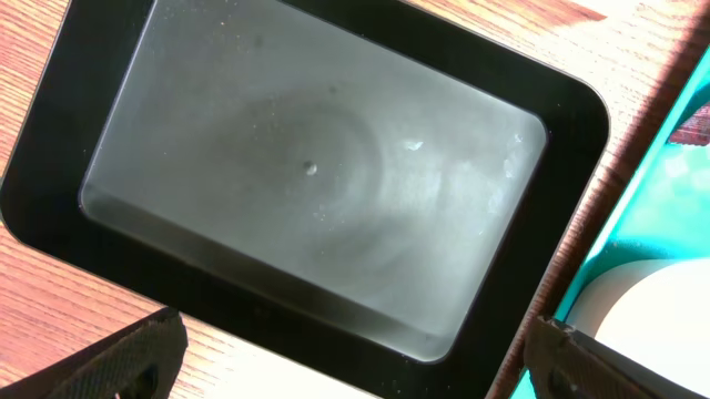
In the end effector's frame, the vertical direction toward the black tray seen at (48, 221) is down.
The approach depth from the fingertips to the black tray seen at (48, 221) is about 10cm.
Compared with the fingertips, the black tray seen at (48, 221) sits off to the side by 17cm left.
